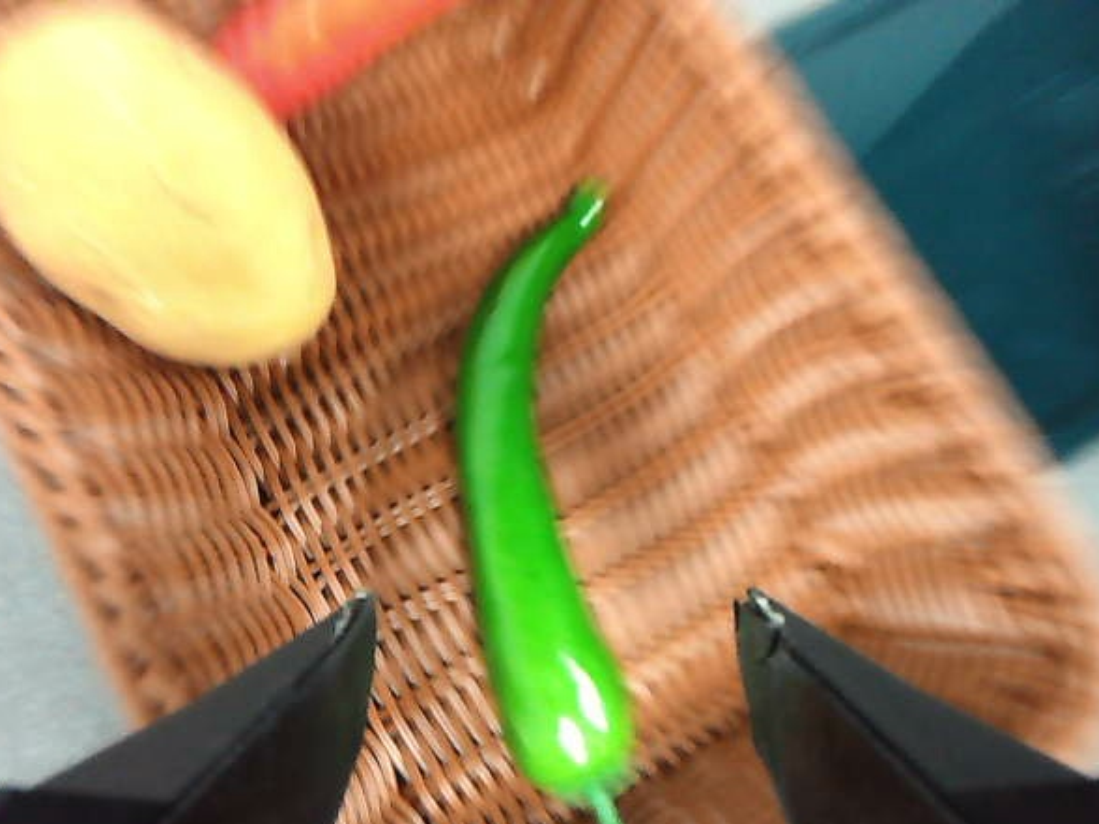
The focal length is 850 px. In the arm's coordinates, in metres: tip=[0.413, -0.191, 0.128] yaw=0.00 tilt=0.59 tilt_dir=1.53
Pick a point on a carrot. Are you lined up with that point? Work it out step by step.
Carrot: at (311, 32)
Spot straight below the gripper: (552, 632)
Gap right in the picture: about -0.065 m
Gap up in the picture: about 0.159 m
Picture right, in the arm's axes = (cos(yaw), sin(yaw)) = (cos(0.00), sin(0.00)) = (1.000, 0.000)
Picture up, in the arm's axes = (-sin(yaw), cos(yaw)) = (0.000, 1.000)
Move = gap right * picture right + gap up * picture up = -0.065 * (1.000, 0.000) + 0.159 * (0.000, 1.000) = (-0.065, 0.159) m
New position = tip + move = (0.413, -0.191) + (-0.065, 0.159) = (0.348, -0.032) m
Distance to move = sqrt((-0.065)^2 + 0.159^2) = 0.172 m
Lined up (within 0.02 m)? 0.172 >= 0.02, so no
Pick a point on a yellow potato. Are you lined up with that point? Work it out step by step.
Yellow potato: at (144, 189)
Spot straight below the gripper: (552, 632)
Gap right in the picture: about -0.090 m
Gap up in the picture: about 0.095 m
Picture right, in the arm's axes = (cos(yaw), sin(yaw)) = (cos(0.00), sin(0.00)) = (1.000, 0.000)
Picture up, in the arm's axes = (-sin(yaw), cos(yaw)) = (0.000, 1.000)
Move = gap right * picture right + gap up * picture up = -0.090 * (1.000, 0.000) + 0.095 * (0.000, 1.000) = (-0.090, 0.095) m
New position = tip + move = (0.413, -0.191) + (-0.090, 0.095) = (0.323, -0.096) m
Distance to move = sqrt((-0.090)^2 + 0.095^2) = 0.131 m
Lined up (within 0.02 m)? 0.131 >= 0.02, so no
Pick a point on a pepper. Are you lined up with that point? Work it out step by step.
Pepper: at (522, 544)
Spot straight below the gripper: (552, 632)
Gap right in the picture: about -0.007 m
Gap up in the picture: about 0.021 m
Picture right, in the arm's axes = (cos(yaw), sin(yaw)) = (cos(0.00), sin(0.00)) = (1.000, 0.000)
Picture up, in the arm's axes = (-sin(yaw), cos(yaw)) = (0.000, 1.000)
Move = gap right * picture right + gap up * picture up = -0.007 * (1.000, 0.000) + 0.021 * (0.000, 1.000) = (-0.007, 0.021) m
New position = tip + move = (0.413, -0.191) + (-0.007, 0.021) = (0.406, -0.170) m
Distance to move = sqrt((-0.007)^2 + 0.021^2) = 0.022 m
Lined up (within 0.02 m)? 0.022 >= 0.02, so no
